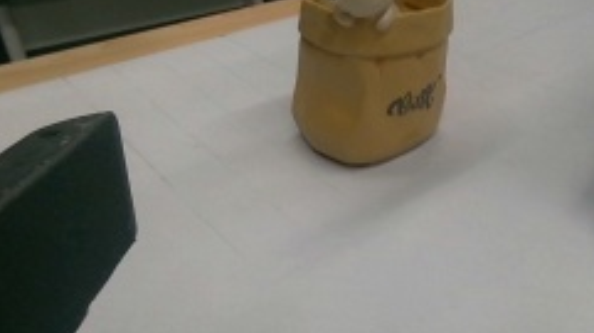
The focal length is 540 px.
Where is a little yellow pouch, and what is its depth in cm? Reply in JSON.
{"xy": [370, 80], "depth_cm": 25.0}
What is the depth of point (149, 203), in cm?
25.1
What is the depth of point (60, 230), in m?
0.071
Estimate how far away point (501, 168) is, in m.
0.280
